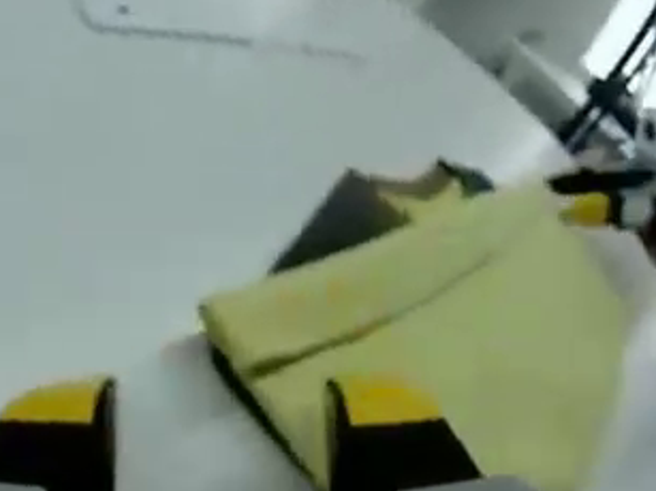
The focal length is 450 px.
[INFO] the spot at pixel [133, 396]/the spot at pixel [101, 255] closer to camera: the spot at pixel [133, 396]
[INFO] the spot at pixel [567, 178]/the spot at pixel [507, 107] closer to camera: the spot at pixel [567, 178]
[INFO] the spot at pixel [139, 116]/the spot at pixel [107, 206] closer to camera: the spot at pixel [107, 206]
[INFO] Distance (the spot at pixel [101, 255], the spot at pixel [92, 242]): 0.6 cm
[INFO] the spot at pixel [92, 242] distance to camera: 14.7 cm
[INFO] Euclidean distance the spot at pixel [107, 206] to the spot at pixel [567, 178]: 44.1 cm
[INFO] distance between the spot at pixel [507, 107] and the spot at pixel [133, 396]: 69.7 cm
